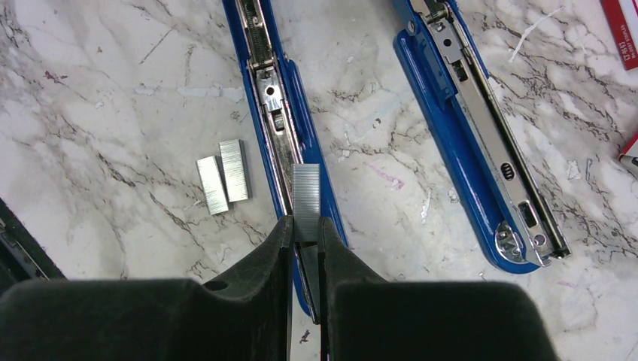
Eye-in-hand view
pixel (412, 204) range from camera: 7 inches
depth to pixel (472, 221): 7 inches
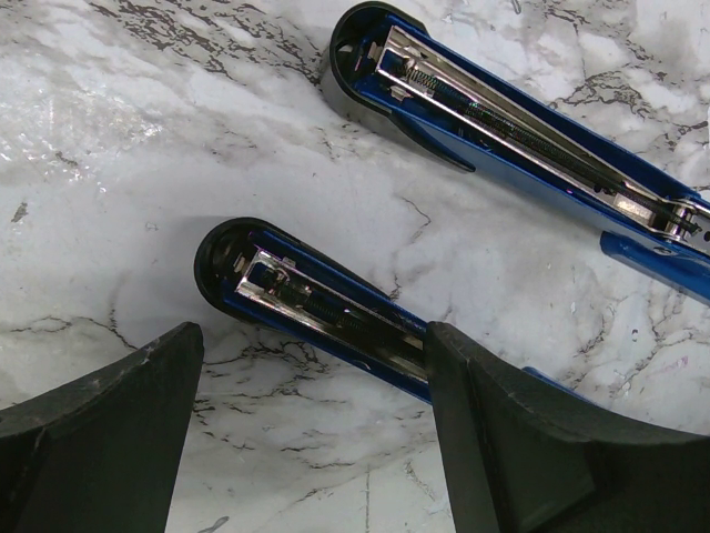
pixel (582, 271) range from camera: 8 inches
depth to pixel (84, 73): 5 inches
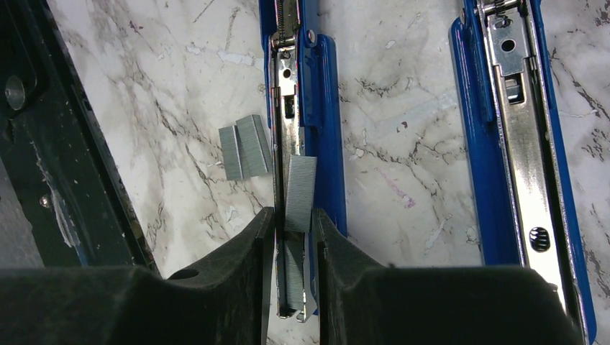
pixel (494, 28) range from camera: 4 inches
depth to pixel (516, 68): 4 inches
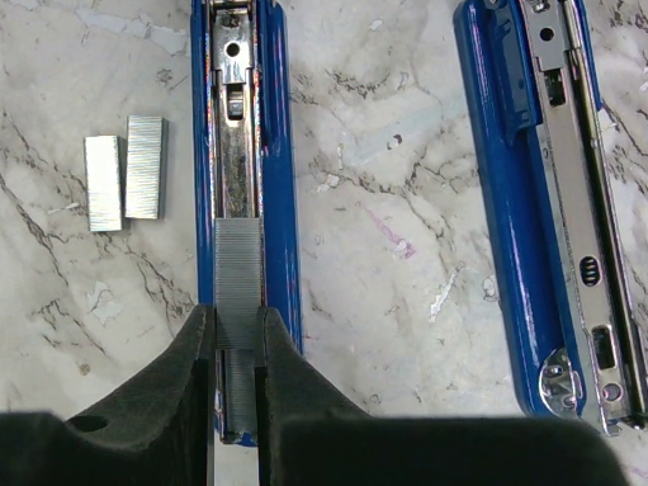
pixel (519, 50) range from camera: 7 inches
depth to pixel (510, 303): 8 inches
